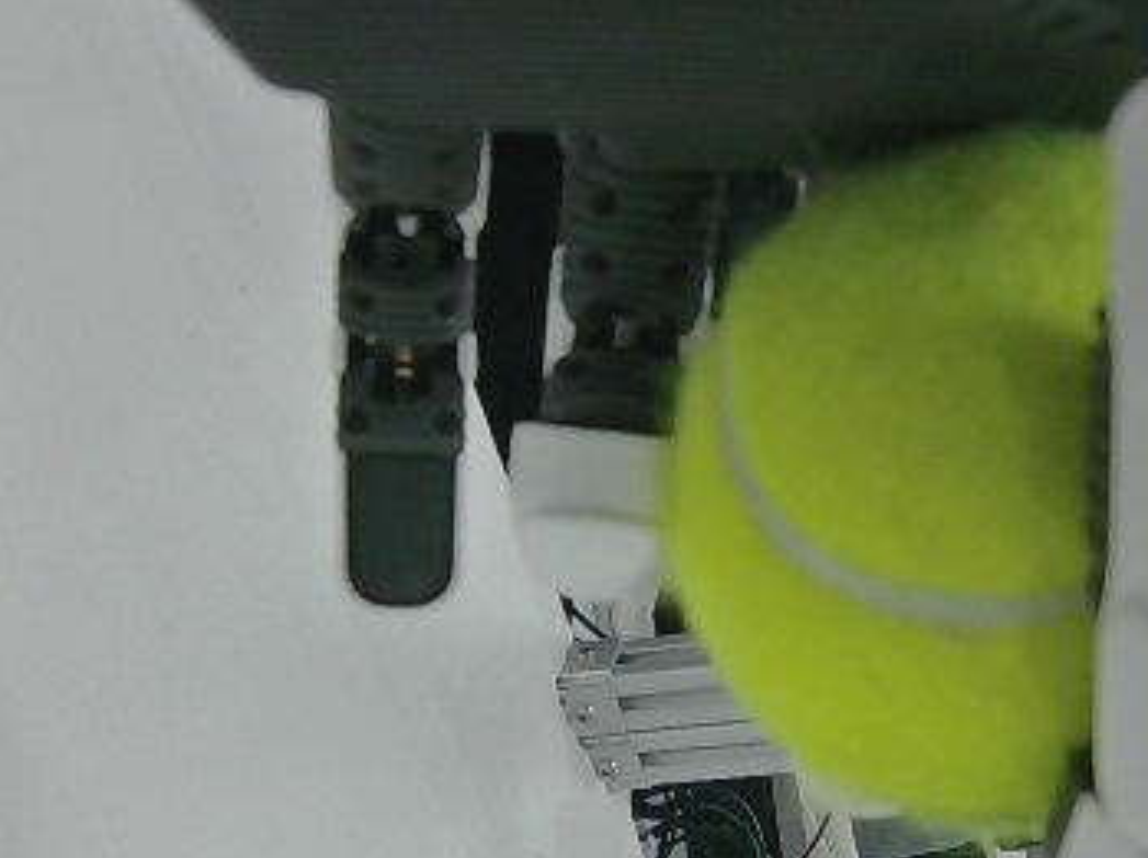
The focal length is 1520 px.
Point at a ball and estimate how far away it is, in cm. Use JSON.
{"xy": [889, 415], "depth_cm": 10.5}
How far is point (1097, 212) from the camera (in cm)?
10.3
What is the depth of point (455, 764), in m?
0.563
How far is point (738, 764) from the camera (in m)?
0.665
